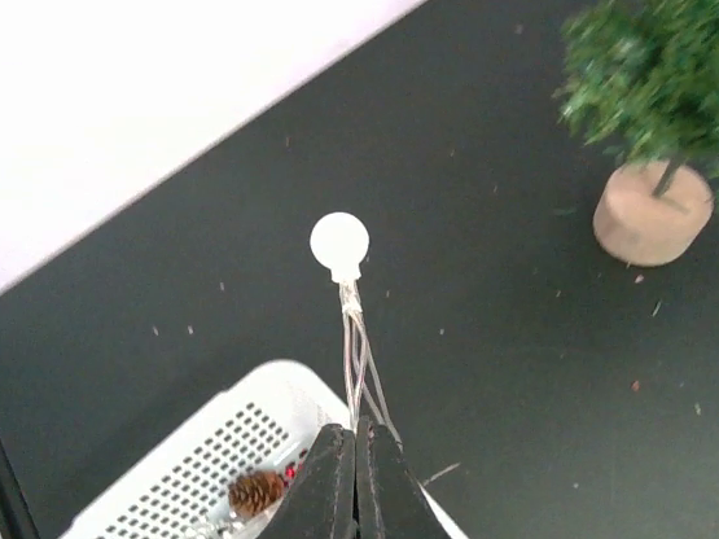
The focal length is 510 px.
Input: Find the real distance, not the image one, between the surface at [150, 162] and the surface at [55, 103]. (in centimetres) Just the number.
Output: 13
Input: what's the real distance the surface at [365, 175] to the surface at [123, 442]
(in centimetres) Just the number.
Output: 39
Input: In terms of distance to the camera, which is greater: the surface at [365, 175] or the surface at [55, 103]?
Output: surface at [365, 175]
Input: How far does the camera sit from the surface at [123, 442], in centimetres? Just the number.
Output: 50
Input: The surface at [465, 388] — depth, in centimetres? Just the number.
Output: 47
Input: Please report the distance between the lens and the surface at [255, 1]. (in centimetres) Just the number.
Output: 57
